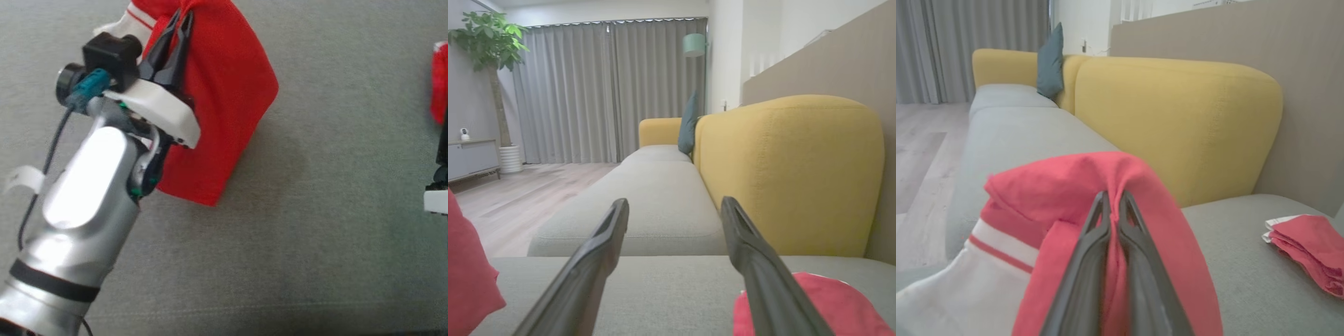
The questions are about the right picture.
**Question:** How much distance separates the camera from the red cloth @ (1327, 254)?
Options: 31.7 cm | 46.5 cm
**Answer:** 31.7 cm

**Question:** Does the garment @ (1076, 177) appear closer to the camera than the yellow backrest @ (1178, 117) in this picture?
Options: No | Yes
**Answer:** Yes

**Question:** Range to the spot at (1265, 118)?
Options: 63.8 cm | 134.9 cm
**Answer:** 63.8 cm

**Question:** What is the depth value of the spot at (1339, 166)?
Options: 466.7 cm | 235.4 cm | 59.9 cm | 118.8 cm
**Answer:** 59.9 cm

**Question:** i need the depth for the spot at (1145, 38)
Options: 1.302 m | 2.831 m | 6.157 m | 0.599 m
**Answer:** 1.302 m

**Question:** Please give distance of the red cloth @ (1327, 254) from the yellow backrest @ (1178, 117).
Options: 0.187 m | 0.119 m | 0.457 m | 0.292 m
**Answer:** 0.457 m

